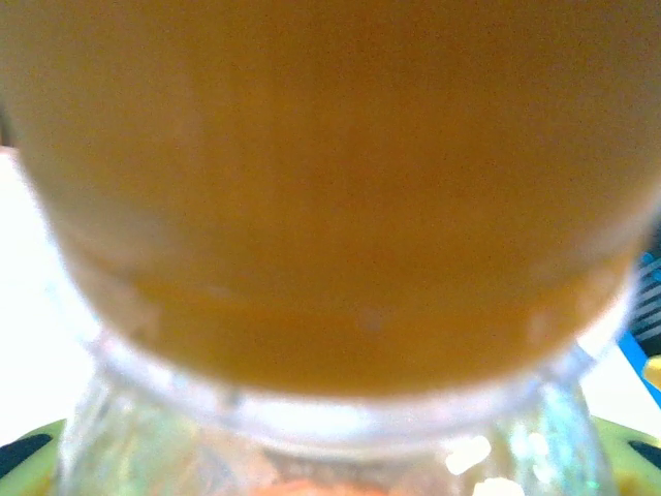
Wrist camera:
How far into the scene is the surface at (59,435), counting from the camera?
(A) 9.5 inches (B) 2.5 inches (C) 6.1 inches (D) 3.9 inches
(B)

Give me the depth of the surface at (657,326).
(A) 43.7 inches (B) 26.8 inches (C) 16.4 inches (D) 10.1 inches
(B)

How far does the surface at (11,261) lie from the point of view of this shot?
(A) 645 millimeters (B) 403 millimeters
(B)

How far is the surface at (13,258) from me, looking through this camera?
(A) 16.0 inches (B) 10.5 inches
(A)

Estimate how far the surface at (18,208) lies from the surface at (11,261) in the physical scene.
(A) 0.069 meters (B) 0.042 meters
(A)

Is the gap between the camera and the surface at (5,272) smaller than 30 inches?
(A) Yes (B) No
(A)

